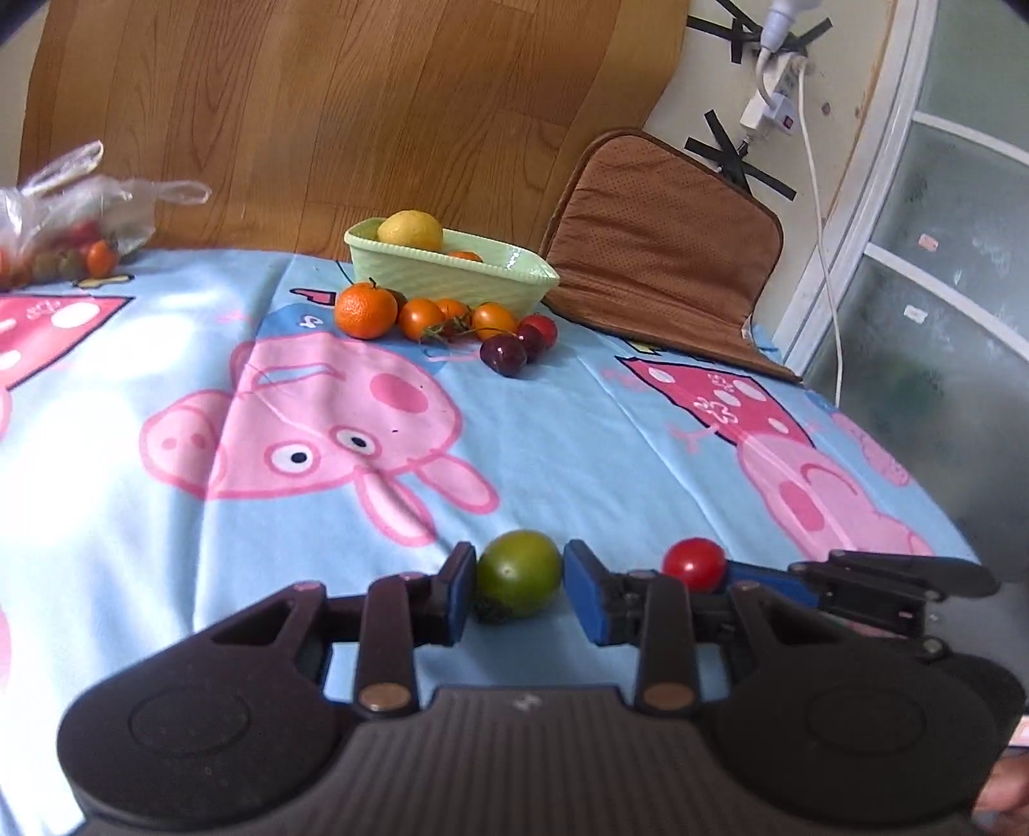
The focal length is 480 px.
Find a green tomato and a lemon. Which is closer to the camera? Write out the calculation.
Green tomato: pixel (518, 572), depth ≈ 14.1 cm
Lemon: pixel (411, 230), depth ≈ 39.7 cm
Compare the depths: 14.1 < 39.7
Answer: green tomato
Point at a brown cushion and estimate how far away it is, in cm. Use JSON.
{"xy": [662, 256], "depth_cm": 58.7}
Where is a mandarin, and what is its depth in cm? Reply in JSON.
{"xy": [364, 310], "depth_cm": 28.0}
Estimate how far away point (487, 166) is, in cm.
47.2
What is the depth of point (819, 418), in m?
0.484
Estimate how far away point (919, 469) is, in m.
0.540
